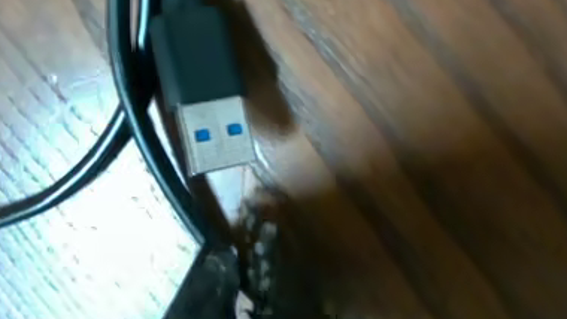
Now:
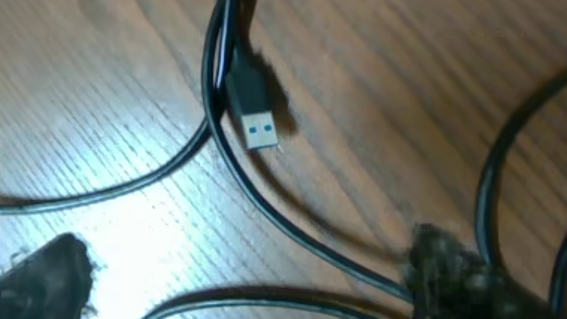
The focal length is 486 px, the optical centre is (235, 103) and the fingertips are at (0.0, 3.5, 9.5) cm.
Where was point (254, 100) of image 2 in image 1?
[207, 74]
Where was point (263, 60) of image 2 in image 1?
out of view
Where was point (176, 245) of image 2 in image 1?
[91, 314]
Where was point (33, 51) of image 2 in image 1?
out of view
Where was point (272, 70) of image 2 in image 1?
[246, 11]
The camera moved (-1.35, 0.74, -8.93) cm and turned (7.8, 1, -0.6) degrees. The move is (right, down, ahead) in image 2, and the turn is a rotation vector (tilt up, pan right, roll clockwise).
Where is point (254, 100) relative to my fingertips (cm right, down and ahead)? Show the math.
Match in image 1: (207, 74)
Lens distortion: small
With the camera's turn undone = (207, 74) rotated by (-7.8, -1, 0.6) degrees = (198, 140)
Disparity in x = 198 - 254 = -56 px
Pixels from centre = 198 - 235 = -37 px
Depth = (focal length * move right - pixels from centre * move ahead) / disparity = (486 * (-1.35) - (-37) * (-8.93)) / (-56) = (-656.1 - 330.41) / (-56) = -986.51 / (-56) = 17.6 cm
Right of the camera = (x - centre x) * depth / focal length = (254 - 235) * 17.6 / 486 = 0.7 cm
Down from the camera = (y - centre y) * depth / focal length = (100 - 103) * 17.6 / 486 = -0.1 cm
From the fingertips = (right, down, depth) - fingertips = (0.7, -0.1, 17.6) - (0.0, 3.5, 9.5) = (0.7, -3.6, 8.1) cm
Between the fingers? no
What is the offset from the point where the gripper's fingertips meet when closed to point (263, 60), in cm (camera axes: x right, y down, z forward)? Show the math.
Match in image 1: out of view, so can't triangulate
Depth ≈ 18.7 cm
Right of the camera = (x - centre x) * depth / focal length = (263 - 235) * 18.7 / 486 = 1.1 cm
Down from the camera = (y - centre y) * depth / focal length = (60 - 103) * 18.7 / 486 = -1.7 cm
From the fingertips = (right, down, depth) - fingertips = (1.1, -1.7, 18.7) - (0.0, 3.5, 9.5) = (1.1, -5.2, 9.2) cm
Between the fingers? no
